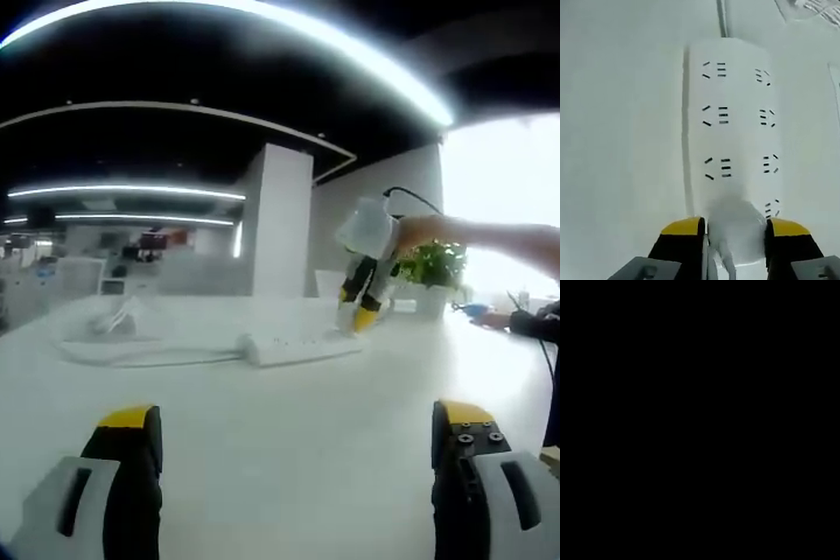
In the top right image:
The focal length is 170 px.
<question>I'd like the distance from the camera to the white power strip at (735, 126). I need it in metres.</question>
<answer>Approximately 0.144 m.</answer>
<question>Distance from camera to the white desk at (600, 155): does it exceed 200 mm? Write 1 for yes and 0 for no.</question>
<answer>0</answer>
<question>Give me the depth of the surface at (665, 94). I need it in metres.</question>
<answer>Approximately 0.172 m.</answer>
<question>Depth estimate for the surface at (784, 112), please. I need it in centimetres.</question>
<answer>Approximately 19.0 cm.</answer>
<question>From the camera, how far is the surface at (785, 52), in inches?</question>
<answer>Approximately 8.2 in.</answer>
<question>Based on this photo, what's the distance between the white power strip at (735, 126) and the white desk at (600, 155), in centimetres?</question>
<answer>Approximately 13.5 cm.</answer>
